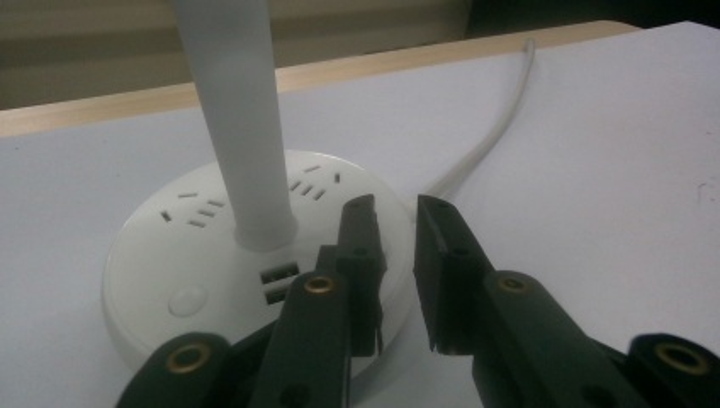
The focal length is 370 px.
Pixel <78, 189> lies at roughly 0.20 m from the camera.
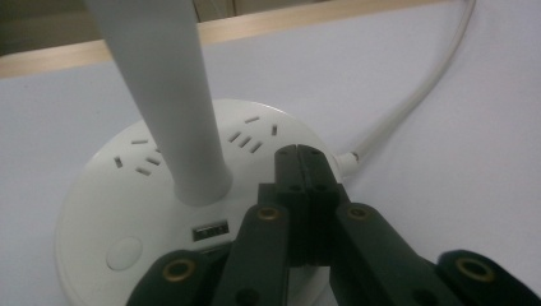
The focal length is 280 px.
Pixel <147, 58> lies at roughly 0.07 m from the camera.
